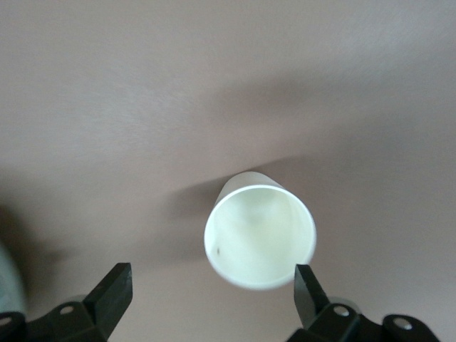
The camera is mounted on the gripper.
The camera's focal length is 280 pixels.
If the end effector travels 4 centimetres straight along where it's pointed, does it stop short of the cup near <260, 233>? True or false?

true

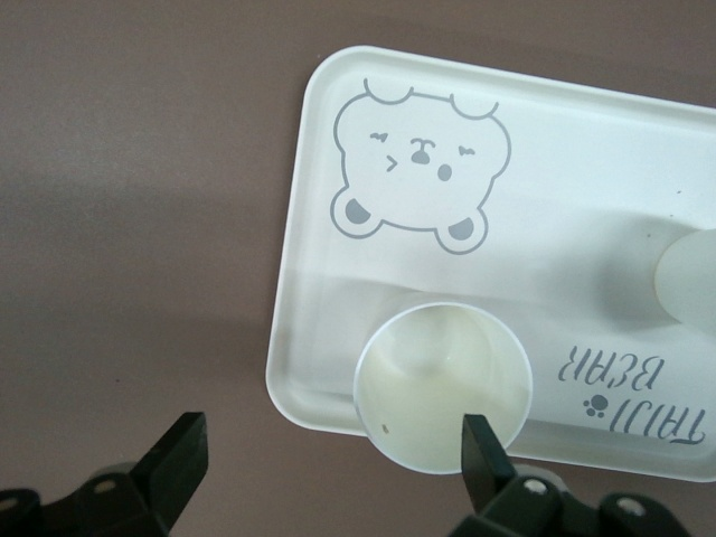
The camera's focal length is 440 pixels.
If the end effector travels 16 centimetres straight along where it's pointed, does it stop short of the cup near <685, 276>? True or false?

false

